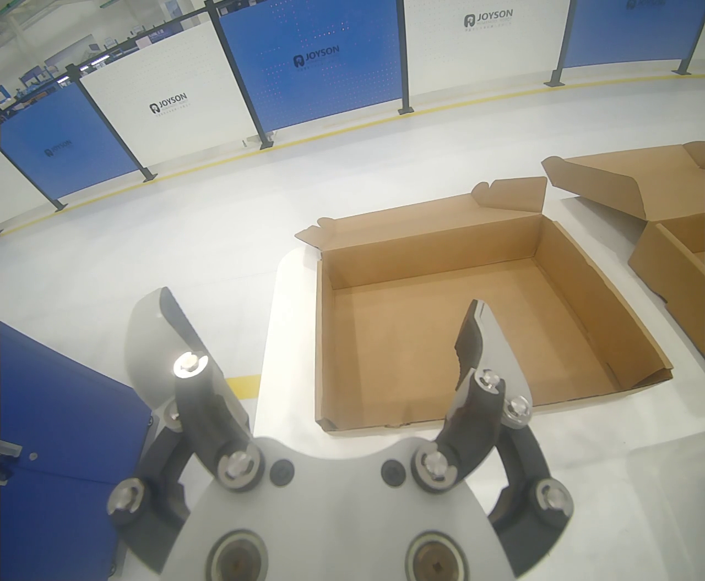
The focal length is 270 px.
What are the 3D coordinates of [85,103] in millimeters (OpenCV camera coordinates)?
(-2586, -1889, 2409)

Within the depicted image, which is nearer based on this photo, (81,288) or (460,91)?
(81,288)

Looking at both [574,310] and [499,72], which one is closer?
[574,310]

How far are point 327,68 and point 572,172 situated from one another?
2681 mm

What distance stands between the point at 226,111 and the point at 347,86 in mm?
1255

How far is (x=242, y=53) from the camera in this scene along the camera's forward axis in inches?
86.95

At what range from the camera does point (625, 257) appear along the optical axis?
35.0cm

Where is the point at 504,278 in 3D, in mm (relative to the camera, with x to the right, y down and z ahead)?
(235, -15, 371)

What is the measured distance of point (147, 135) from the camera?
2.756 meters

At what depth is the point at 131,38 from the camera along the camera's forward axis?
83.62 inches

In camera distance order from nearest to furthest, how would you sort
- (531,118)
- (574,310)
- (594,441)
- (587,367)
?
(594,441) < (587,367) < (574,310) < (531,118)

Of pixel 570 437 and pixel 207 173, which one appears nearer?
pixel 570 437

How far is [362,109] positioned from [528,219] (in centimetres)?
289.6

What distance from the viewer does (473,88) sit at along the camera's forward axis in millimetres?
2554

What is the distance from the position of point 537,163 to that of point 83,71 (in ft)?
13.362

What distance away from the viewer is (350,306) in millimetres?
395

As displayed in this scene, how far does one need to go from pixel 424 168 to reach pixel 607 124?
1.514 metres

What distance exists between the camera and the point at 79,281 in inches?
78.71

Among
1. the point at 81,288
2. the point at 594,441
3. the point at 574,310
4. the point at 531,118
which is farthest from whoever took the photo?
the point at 531,118

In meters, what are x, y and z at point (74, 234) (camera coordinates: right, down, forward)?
(-2.804, -0.575, 2.601)

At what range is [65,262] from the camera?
7.429ft

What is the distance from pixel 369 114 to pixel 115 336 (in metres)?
2.922

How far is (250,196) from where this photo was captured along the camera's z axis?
7.383ft
